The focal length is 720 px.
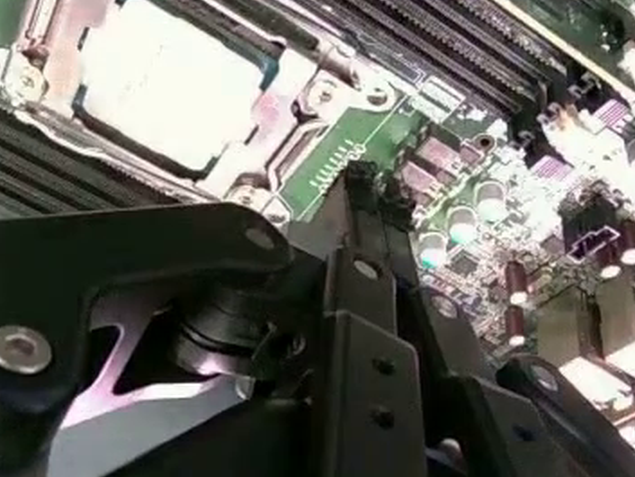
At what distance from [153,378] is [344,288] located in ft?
0.10

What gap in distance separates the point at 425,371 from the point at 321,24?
10.2cm

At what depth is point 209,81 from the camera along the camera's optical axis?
186mm

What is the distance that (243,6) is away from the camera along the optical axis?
17.5 cm

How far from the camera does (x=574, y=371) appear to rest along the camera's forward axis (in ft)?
0.70

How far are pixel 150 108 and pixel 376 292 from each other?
107mm

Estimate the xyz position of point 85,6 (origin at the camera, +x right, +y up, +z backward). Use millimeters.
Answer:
(-57, 57, -176)

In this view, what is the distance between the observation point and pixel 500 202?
0.20m

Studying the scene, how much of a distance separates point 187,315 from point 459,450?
43 millimetres

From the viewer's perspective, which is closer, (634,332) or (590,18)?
(590,18)

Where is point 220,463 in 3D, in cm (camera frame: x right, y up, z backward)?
(-1.0, -2.3, -7.3)

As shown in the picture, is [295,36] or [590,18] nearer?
[590,18]

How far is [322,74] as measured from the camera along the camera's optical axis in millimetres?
182

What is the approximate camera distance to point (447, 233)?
219 mm

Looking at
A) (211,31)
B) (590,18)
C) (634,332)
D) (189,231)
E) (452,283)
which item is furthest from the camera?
(452,283)

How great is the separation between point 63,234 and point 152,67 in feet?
0.34

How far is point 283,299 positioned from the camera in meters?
0.11

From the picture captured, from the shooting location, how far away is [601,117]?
164 millimetres

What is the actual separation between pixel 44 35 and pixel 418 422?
5.95 inches

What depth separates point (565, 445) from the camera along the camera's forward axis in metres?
0.11

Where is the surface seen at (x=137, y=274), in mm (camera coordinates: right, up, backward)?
(-23, -5, -91)

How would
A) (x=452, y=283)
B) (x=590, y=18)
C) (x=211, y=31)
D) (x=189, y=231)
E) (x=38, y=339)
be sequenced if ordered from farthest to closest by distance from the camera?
(x=452, y=283) → (x=211, y=31) → (x=590, y=18) → (x=189, y=231) → (x=38, y=339)

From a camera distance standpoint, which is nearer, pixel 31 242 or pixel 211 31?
pixel 31 242
